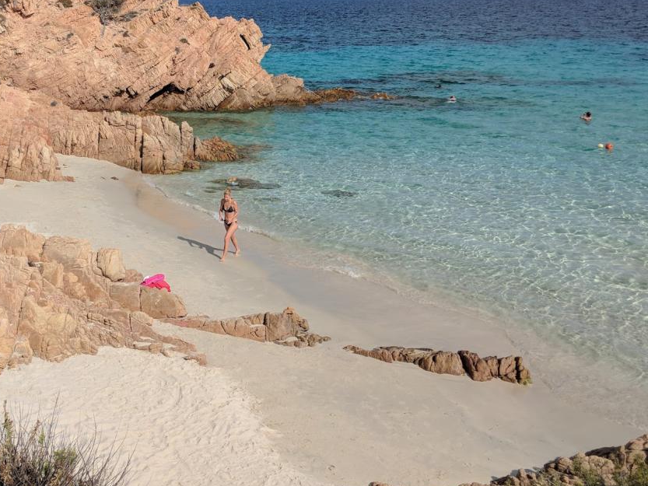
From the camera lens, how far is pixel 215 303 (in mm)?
13021

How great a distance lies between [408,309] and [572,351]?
2.93 meters

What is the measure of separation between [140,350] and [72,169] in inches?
508

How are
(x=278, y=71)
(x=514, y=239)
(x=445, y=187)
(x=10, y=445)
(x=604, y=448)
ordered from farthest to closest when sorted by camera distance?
(x=278, y=71) > (x=445, y=187) > (x=514, y=239) > (x=604, y=448) > (x=10, y=445)

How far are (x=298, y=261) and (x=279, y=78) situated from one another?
23568 millimetres

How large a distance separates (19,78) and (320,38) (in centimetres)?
4459

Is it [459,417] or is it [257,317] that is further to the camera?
[257,317]

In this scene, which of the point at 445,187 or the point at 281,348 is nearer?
the point at 281,348

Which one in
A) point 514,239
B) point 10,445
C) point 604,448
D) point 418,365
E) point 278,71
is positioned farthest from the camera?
point 278,71

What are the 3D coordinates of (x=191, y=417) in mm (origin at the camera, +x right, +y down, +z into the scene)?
(-1733, 2295, 9153)

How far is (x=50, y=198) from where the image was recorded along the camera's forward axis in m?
18.4

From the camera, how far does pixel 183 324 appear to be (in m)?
11.8

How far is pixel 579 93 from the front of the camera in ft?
124

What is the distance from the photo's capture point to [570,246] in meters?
16.7

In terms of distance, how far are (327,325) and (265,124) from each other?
20451 millimetres

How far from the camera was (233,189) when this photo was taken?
21343 millimetres

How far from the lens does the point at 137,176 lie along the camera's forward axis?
890 inches

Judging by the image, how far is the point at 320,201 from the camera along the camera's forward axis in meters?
20.1

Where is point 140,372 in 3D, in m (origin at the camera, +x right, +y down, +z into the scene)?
(-2.66, 1.88, 10.06)

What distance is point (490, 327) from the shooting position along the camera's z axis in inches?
513

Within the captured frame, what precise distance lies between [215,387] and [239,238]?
756 cm

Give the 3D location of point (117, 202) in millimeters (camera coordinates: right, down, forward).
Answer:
(-5713, -1121, 19215)
